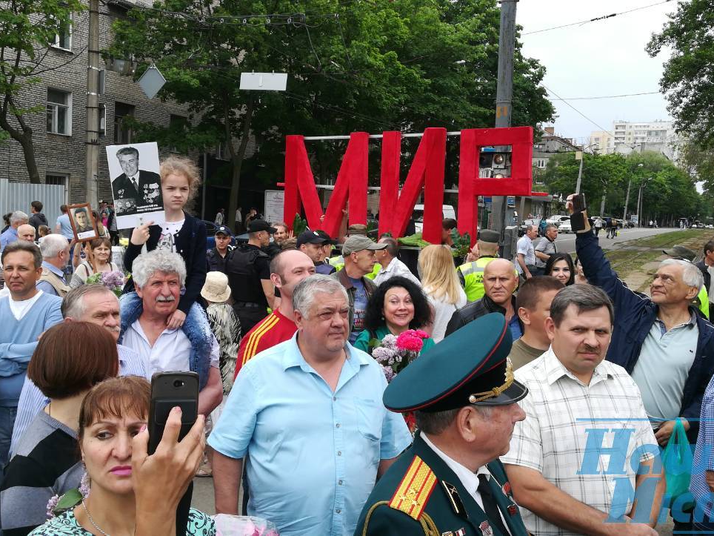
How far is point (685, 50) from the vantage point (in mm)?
36360

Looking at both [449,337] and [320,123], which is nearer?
[449,337]

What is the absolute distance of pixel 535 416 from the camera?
334 centimetres

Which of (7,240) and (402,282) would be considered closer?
(402,282)

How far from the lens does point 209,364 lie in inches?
186

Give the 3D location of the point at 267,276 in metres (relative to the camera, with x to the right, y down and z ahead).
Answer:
(-0.94, 0.09, 8.13)

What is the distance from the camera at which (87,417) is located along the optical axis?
2.39 m

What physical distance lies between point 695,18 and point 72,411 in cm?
3840

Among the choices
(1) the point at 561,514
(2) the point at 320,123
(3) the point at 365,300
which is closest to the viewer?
(1) the point at 561,514

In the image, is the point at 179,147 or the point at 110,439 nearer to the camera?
the point at 110,439

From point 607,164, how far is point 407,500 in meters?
81.4

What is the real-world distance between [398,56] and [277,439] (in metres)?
31.6

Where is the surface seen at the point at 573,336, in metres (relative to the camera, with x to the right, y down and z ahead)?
(0.94, 0.30, 3.46)

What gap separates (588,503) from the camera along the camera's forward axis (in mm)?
3305

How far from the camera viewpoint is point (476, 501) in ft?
8.09

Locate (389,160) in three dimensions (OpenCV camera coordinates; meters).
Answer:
(0.64, -2.16, 15.79)

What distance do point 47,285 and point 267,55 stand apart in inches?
895

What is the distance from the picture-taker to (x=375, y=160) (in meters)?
37.2

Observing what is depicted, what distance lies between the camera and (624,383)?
3.55m

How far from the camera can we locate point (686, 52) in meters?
36.1

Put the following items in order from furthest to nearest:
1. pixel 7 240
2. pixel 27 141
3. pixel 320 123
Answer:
pixel 320 123 > pixel 27 141 > pixel 7 240

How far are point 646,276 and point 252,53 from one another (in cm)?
1538

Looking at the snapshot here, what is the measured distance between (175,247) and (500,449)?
3.35 meters
